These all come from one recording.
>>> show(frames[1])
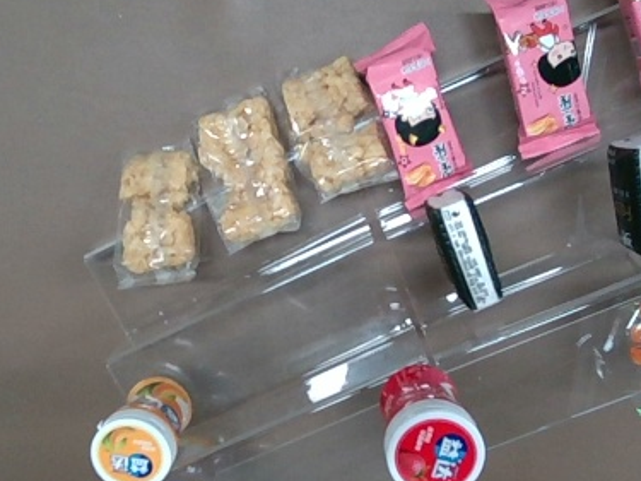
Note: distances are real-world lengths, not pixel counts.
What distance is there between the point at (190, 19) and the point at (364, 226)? 22.2 cm.
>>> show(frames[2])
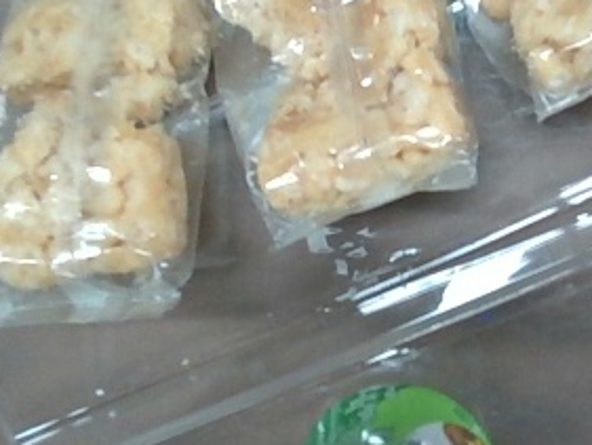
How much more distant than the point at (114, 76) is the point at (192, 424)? 4.6 cm.
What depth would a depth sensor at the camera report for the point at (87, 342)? 31.0 cm.
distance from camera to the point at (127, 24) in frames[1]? 55.5 cm.
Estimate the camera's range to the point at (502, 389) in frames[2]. 28.2 cm.
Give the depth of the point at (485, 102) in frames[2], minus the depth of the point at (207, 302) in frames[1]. -31.5 cm.
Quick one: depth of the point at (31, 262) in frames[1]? 58.6 cm.
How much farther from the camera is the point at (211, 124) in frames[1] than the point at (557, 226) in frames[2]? 26.8 cm.
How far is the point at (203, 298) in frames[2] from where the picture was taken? 30.0 cm.
